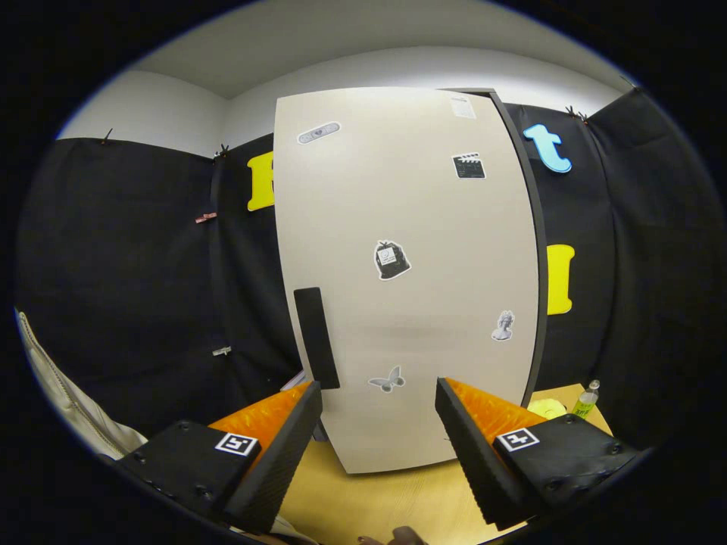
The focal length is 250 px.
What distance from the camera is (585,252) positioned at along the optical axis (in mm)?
600

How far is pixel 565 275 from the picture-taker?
63.7 cm

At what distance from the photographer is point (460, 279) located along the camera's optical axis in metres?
0.27

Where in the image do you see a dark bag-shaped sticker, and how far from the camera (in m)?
(391, 260), 0.278 m

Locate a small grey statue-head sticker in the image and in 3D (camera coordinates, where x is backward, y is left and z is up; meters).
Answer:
[503, 325], at (-0.272, -0.178, -0.077)

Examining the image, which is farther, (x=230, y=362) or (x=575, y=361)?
(x=230, y=362)

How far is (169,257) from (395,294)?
893mm

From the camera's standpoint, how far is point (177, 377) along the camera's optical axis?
0.65 meters

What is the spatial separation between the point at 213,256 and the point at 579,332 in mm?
1480

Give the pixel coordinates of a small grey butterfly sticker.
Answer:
(388, 382)

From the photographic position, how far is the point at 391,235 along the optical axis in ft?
0.91

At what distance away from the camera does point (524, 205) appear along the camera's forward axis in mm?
257

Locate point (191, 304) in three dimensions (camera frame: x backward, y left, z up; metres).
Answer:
(-0.788, 0.666, -0.133)

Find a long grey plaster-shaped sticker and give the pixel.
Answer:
(318, 132)

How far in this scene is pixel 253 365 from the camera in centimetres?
91.2

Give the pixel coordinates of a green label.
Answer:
(587, 400)

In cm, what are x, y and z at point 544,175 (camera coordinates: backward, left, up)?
(-61.2, -60.5, 39.0)

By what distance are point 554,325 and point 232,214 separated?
131.8cm

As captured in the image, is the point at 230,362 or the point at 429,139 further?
the point at 230,362

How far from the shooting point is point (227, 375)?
2.778 feet

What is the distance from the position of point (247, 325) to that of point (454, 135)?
98.8 centimetres

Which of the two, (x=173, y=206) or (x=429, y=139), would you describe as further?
(x=173, y=206)

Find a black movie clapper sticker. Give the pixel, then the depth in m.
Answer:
(469, 166), 0.259 m
